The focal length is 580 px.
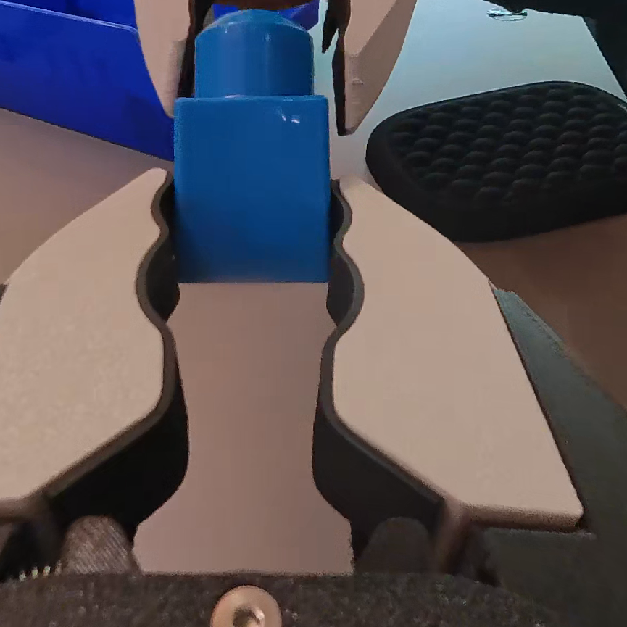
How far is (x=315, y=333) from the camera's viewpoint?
0.30 meters

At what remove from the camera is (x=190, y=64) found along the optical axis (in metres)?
0.15

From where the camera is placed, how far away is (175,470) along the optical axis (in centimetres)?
8.0

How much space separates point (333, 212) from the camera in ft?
0.39

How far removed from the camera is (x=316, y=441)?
8.1 cm

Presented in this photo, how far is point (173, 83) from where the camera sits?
15.2 centimetres

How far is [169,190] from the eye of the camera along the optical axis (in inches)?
4.54
